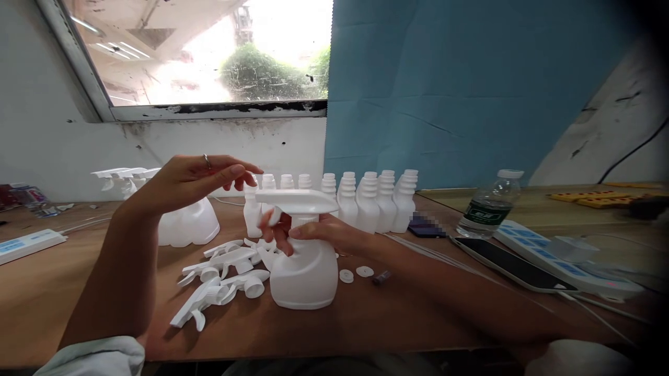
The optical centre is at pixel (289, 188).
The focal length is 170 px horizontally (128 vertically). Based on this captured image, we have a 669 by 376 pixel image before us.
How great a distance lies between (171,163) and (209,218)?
33.3 centimetres

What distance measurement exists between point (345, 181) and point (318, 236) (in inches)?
10.83

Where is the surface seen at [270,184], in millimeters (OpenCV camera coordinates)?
(-45, -13, 400)

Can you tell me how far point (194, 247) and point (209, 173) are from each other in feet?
1.249

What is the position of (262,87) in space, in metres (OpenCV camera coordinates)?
(-0.096, -0.485, 0.602)

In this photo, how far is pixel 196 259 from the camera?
393mm

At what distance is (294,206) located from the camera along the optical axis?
0.574 feet

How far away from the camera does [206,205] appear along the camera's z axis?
0.444m

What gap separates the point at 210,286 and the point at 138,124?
0.769m

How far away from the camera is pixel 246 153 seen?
26.31 inches

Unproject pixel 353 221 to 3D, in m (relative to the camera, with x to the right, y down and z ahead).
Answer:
(0.160, 0.108, 0.410)

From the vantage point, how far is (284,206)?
0.577 feet

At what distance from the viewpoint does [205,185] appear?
0.176m

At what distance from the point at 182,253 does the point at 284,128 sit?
1.995 feet

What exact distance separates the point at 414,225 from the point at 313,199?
47.4 cm

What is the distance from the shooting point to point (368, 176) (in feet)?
1.277

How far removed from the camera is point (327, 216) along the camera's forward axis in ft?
0.645

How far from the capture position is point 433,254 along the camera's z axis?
1.200 ft
